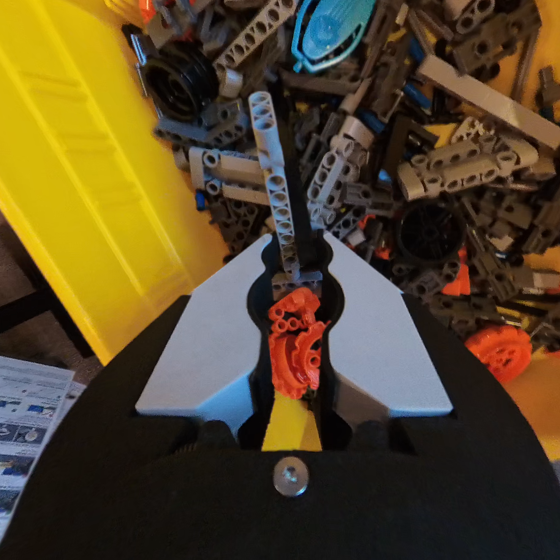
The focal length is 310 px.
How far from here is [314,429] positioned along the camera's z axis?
21.1 cm

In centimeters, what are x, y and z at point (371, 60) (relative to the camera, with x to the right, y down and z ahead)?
(3.9, -9.3, 12.0)

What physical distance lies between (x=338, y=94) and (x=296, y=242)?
0.071 m

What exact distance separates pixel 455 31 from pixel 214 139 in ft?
0.397

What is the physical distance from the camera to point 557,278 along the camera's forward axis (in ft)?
0.484

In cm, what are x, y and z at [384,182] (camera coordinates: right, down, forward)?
(4.9, -4.7, 13.7)

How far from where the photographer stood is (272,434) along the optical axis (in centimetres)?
18.4

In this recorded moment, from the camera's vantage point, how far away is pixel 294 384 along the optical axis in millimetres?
175

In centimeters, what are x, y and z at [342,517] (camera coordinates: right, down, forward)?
(1.0, 3.5, 4.7)

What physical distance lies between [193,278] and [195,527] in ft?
0.407

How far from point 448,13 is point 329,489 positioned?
0.172 m

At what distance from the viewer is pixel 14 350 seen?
1431mm

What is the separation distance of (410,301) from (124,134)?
0.484 feet

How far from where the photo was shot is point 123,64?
157 millimetres

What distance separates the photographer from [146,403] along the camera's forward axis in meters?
0.069

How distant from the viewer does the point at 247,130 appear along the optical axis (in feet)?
0.492

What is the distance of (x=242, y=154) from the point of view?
0.155 m
